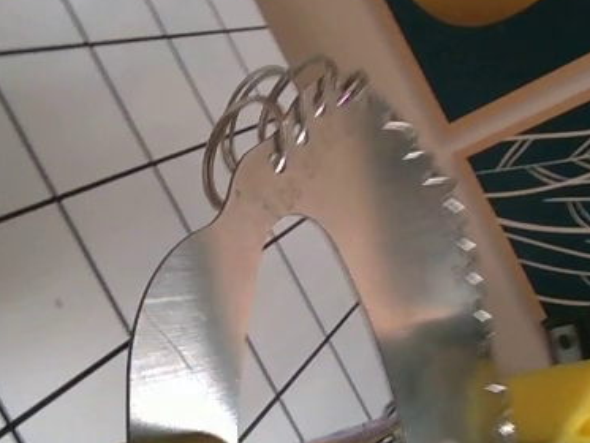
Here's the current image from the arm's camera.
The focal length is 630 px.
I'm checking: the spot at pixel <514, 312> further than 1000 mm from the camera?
no
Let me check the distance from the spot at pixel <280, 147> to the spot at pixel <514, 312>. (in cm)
That's roughly 68.9 cm.
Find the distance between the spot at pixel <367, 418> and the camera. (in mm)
The camera is 565 mm from the spot at pixel <367, 418>.
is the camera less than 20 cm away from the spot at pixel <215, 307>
yes
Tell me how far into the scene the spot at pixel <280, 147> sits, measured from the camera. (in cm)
About 11.9 cm from the camera.
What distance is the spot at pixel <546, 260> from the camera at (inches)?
Around 28.4 in.
